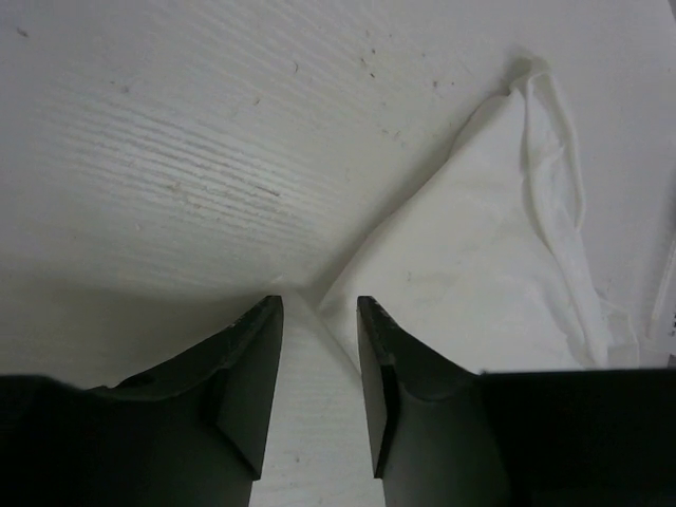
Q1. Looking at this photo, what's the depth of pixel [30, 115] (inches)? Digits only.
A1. 4.0

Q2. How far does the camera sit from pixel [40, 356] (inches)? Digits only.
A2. 4.4

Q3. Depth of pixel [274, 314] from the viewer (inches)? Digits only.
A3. 5.2

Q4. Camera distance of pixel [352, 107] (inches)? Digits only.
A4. 6.3

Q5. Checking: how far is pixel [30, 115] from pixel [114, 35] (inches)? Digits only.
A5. 1.2

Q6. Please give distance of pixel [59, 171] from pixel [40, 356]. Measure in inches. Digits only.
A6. 2.0

